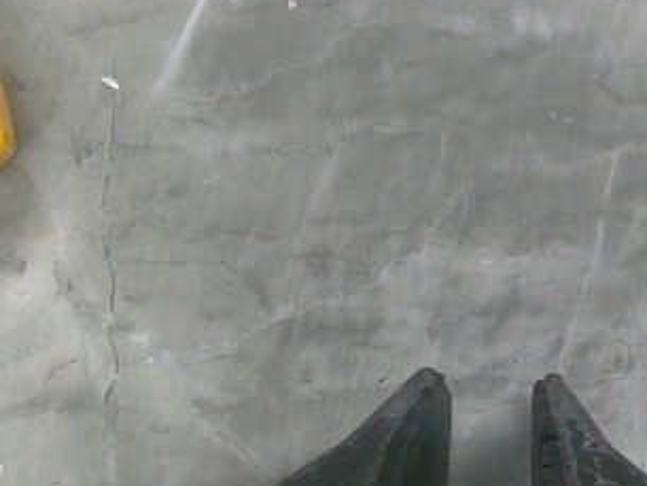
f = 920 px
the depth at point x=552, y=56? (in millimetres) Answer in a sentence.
The camera is separated from point x=552, y=56 by 153mm.
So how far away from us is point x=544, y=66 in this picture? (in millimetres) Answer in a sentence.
The estimated depth of point x=544, y=66 from the camera is 153mm.
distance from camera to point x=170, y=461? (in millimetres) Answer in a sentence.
Looking through the camera, point x=170, y=461 is about 144mm away.
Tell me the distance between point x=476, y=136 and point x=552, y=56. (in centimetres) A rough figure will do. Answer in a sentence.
The segment joining point x=476, y=136 and point x=552, y=56 has a length of 2cm.
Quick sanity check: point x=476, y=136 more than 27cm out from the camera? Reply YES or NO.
NO
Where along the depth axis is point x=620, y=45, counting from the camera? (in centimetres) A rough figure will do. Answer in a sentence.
Point x=620, y=45 has a depth from the camera of 16cm.
